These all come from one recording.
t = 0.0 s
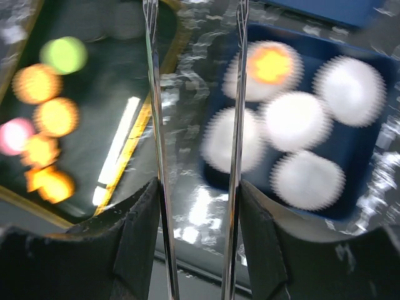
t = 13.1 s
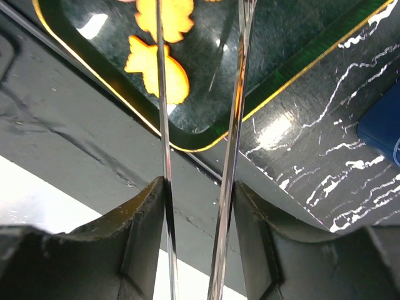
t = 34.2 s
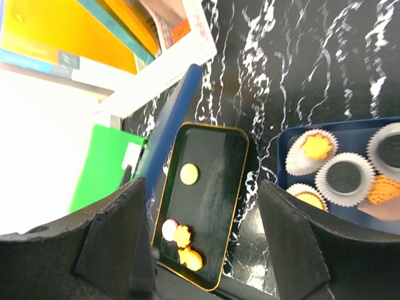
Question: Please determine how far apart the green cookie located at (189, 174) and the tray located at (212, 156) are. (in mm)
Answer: around 65 mm

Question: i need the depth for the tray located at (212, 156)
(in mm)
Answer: around 513 mm

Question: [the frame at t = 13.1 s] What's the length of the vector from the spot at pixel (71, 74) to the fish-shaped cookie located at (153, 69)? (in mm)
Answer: around 77 mm

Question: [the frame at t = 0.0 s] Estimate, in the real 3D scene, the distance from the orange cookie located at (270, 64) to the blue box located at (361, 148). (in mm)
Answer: around 149 mm

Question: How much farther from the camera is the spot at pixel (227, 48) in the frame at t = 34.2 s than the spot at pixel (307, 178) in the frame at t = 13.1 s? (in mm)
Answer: 257 mm

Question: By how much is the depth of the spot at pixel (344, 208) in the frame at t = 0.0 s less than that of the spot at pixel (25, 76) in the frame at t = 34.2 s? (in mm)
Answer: 207 mm

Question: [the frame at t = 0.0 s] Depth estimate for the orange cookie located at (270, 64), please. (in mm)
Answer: around 291 mm

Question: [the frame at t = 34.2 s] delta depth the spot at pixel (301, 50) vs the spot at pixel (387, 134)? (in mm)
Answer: around 103 mm

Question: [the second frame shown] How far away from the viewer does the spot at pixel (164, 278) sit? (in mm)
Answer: around 344 mm

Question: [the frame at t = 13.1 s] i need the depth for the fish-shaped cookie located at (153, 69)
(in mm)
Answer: around 200 mm

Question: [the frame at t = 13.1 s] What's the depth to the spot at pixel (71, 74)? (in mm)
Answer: around 214 mm

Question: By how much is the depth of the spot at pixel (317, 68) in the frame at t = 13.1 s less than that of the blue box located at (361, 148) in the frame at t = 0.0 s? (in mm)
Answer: 70 mm

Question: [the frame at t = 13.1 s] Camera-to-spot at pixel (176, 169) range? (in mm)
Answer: around 262 mm

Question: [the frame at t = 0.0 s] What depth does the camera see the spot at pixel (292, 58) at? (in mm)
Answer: around 284 mm

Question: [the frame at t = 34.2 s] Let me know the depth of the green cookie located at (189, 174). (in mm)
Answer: around 527 mm

